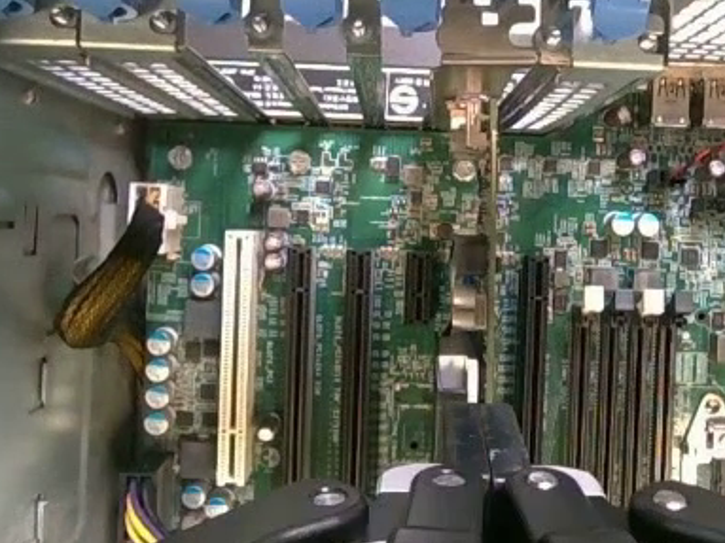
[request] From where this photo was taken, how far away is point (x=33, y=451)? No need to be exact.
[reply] 212 millimeters.
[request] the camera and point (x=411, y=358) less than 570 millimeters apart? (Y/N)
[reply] Y.
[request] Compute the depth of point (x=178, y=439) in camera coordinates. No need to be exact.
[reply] 269 millimeters.
